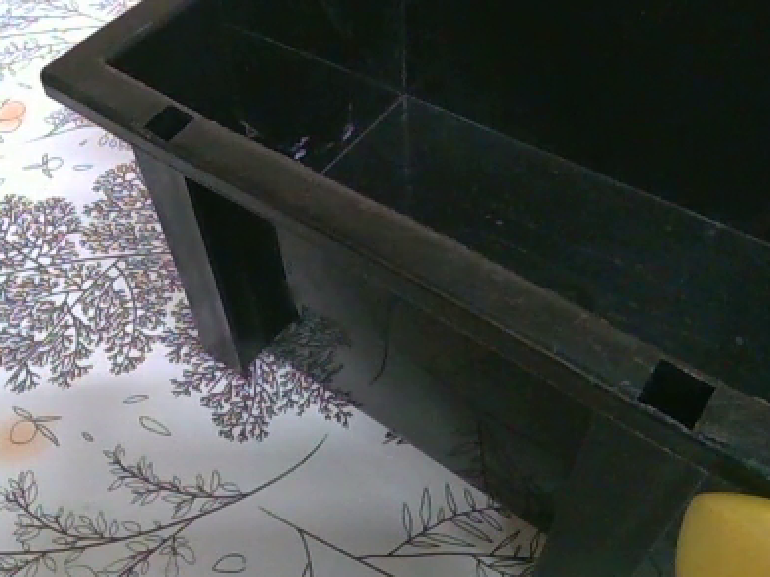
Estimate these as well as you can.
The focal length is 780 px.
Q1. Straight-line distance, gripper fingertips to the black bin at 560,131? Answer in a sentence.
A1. Measured at the fingertips, my distance to the black bin at 560,131 is 15.9cm.

